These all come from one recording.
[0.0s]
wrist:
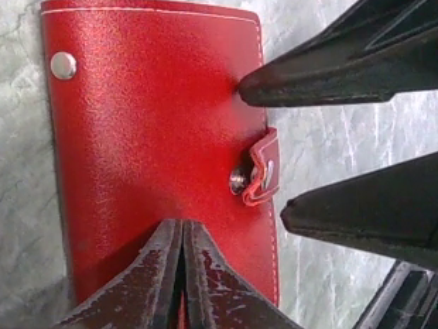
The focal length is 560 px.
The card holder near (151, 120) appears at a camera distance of 15 centimetres.
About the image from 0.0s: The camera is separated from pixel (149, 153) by 15 centimetres.
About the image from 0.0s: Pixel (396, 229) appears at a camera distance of 16 centimetres.
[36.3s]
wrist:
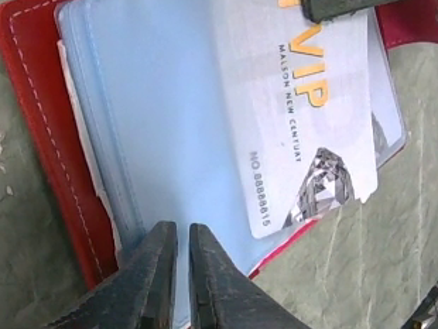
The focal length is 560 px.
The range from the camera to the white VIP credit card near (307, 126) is 18 centimetres.
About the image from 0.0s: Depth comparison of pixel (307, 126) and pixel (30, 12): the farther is pixel (307, 126).
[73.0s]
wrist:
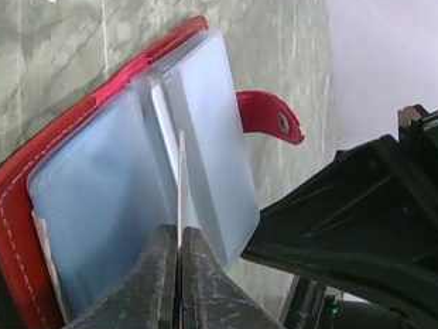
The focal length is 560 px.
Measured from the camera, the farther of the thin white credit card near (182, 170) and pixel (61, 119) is the thin white credit card near (182, 170).
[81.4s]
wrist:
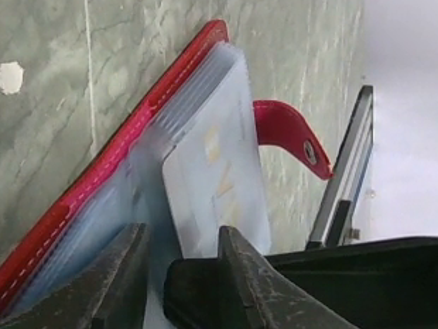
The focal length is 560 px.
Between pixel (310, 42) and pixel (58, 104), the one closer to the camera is pixel (58, 104).
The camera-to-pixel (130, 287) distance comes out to 11 centimetres.
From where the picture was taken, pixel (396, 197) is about 73 centimetres away.
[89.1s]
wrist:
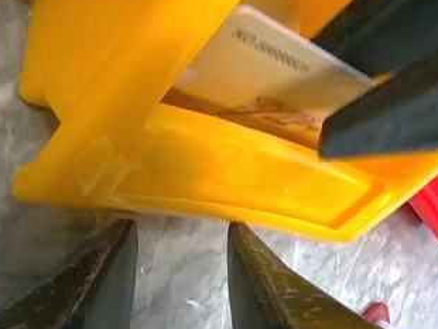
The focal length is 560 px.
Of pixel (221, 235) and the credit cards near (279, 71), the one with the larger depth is pixel (221, 235).
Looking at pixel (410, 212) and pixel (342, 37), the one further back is pixel (410, 212).
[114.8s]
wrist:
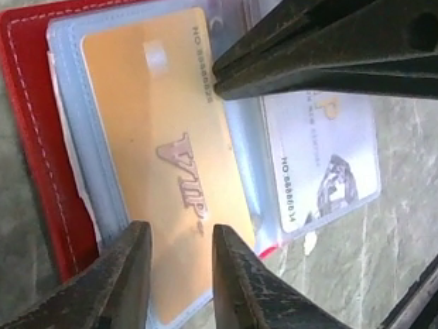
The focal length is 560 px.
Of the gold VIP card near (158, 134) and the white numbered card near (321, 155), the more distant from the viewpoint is the white numbered card.
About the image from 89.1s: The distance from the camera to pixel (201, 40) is 8 centimetres.
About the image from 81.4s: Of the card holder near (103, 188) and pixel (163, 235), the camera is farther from pixel (163, 235).
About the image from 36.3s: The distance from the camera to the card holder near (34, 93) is 12 centimetres.
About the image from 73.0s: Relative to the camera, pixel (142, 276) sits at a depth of 10 centimetres.
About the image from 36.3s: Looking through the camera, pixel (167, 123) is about 15 centimetres away.
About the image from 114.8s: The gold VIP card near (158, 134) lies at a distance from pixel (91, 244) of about 4 centimetres.
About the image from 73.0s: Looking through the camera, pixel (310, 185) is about 26 centimetres away.
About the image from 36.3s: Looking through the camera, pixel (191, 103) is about 15 centimetres away.
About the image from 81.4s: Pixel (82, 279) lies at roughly 10 centimetres from the camera.
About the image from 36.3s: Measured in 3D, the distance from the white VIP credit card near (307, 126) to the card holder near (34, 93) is 9 centimetres.
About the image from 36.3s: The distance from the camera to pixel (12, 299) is 13 centimetres.
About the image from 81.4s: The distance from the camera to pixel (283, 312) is 9 centimetres.
